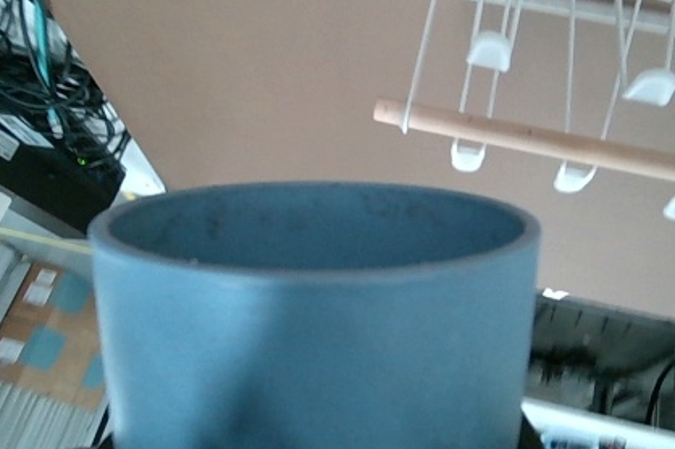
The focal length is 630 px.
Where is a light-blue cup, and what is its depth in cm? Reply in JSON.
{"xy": [314, 344], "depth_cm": 7.9}
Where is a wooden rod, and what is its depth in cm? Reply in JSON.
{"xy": [627, 159], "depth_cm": 32.7}
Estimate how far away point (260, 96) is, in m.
0.692
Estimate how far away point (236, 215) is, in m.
0.139
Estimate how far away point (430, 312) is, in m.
0.082
